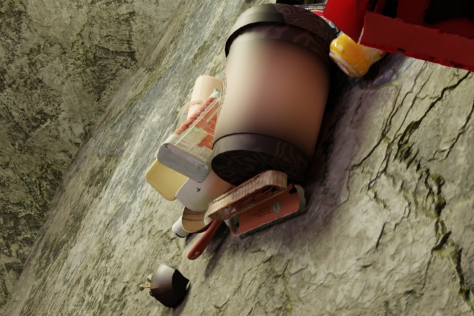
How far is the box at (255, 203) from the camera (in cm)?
84.5
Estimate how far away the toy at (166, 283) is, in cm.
101.2
